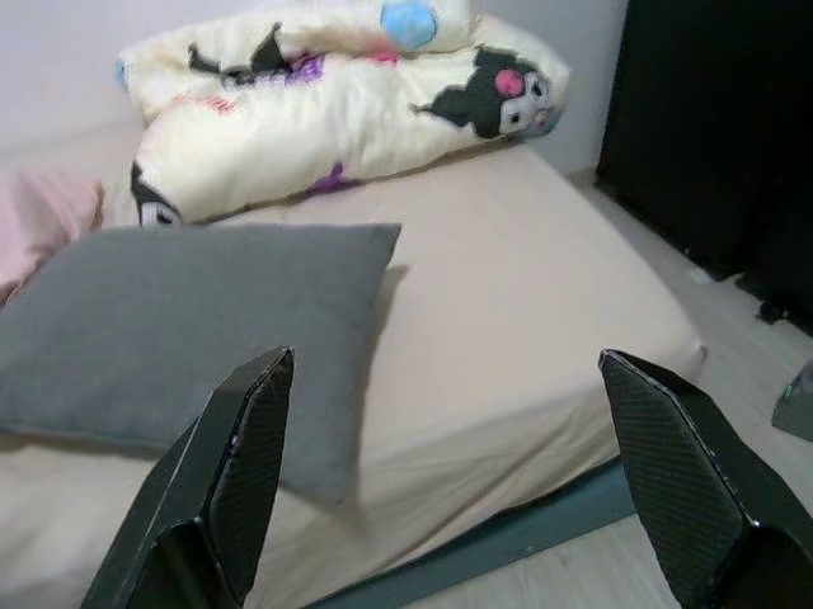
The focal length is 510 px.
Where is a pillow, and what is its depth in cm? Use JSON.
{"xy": [192, 330], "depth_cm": 44.0}
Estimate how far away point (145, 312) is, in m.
0.454
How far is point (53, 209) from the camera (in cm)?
66.7
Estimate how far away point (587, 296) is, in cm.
60.5
